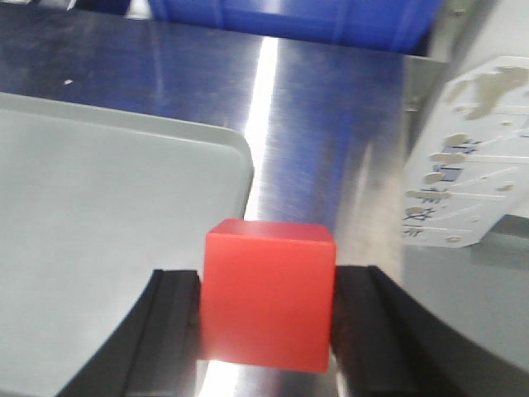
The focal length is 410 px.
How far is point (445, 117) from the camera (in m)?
0.763
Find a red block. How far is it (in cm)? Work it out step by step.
Location: (269, 283)
Endpoints: (261, 365), (272, 221)
Size in pixels = √((272 - 261)² + (365 - 221)²) = 144 px
Real size ≈ 4.0 cm
Distance from the camera = focal length · real size / size in pixels = 410 · 4.0 / 144 = 11.4 cm
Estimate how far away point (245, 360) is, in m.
0.105
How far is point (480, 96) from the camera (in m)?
0.717
